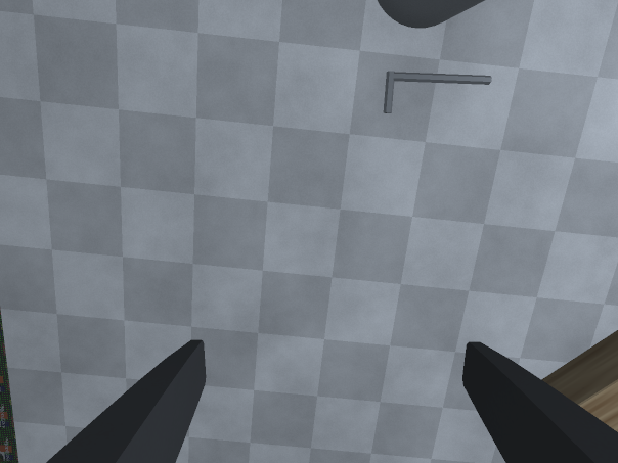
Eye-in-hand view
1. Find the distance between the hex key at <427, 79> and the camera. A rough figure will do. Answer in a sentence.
The distance from the camera to the hex key at <427, 79> is 216 millimeters.
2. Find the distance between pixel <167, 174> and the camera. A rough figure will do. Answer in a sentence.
The distance from the camera to pixel <167, 174> is 237 millimeters.
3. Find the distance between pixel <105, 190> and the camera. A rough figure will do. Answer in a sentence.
The distance from the camera to pixel <105, 190> is 240 millimeters.
